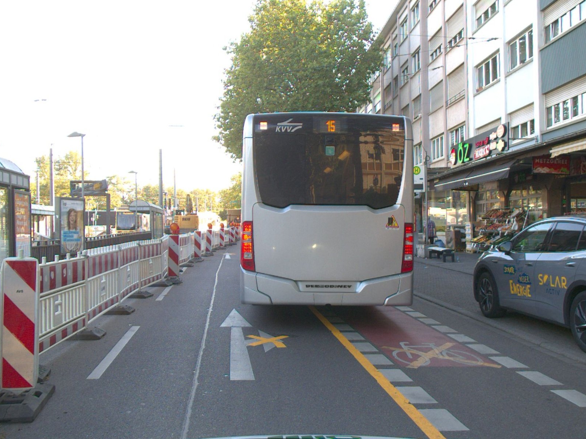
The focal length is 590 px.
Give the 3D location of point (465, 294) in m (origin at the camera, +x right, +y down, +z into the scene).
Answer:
(3.66, 1.51, 12.61)

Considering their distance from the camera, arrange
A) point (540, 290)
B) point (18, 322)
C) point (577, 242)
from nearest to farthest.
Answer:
point (18, 322) → point (577, 242) → point (540, 290)

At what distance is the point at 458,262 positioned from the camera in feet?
67.8

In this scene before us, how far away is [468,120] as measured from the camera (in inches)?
1125

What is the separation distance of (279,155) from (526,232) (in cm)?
387

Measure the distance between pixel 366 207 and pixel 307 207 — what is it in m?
0.81

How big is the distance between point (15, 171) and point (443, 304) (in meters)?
10.0

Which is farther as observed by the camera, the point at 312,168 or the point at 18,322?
the point at 312,168

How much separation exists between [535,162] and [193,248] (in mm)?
12897

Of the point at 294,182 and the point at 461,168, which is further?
the point at 461,168

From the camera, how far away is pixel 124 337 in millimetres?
7837

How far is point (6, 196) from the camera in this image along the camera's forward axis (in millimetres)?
12959

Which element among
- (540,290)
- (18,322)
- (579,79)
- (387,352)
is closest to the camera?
(18,322)

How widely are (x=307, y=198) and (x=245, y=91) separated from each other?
37.6m

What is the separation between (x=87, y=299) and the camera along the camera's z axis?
7801mm

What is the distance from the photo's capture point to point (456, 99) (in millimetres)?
30931

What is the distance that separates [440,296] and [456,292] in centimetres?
80

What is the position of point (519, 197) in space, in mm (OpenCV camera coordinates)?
(8873, -847, 23332)

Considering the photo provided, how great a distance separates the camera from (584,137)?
14946 millimetres

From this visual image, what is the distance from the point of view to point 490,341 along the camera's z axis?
7.90m

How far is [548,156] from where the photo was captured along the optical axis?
18547 mm

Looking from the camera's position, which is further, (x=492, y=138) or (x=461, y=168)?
(x=461, y=168)

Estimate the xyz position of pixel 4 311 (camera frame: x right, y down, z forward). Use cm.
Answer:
(-232, 71, 473)
